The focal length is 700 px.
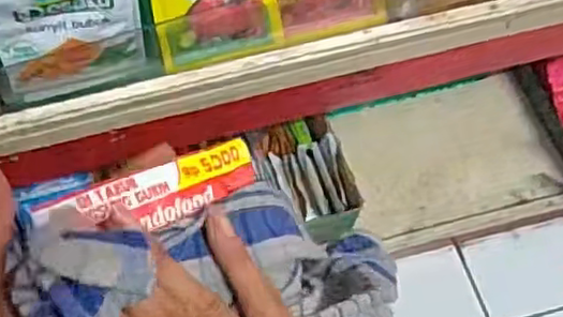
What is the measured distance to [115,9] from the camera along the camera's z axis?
31.3 cm

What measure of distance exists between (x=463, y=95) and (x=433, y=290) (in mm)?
237

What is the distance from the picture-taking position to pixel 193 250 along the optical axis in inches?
11.96

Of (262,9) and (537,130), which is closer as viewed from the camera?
(262,9)

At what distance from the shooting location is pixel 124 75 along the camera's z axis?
0.36m

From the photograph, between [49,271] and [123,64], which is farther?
[123,64]

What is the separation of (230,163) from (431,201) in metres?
0.53

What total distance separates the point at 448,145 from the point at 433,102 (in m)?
0.05

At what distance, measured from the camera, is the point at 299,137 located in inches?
29.84

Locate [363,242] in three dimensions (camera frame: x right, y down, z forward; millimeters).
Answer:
(61, 64, 548)

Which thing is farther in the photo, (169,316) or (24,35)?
(24,35)

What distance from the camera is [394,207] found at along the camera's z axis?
0.82 meters

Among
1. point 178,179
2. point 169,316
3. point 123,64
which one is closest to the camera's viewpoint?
point 169,316

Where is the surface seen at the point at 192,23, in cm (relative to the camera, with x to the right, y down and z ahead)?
(-4.7, -7.2, 36.5)

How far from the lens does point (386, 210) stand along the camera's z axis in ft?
2.69

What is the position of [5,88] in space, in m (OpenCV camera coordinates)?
(-0.138, -0.035, 0.336)

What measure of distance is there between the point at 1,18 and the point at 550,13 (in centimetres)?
30.3

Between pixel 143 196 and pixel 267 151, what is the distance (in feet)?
1.42

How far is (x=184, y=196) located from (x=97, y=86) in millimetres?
90

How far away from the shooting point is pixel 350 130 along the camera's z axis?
0.84 metres

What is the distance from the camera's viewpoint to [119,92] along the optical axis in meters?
0.36

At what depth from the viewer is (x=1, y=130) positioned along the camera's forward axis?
0.35 m

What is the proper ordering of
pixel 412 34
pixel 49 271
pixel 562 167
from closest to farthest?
1. pixel 49 271
2. pixel 412 34
3. pixel 562 167
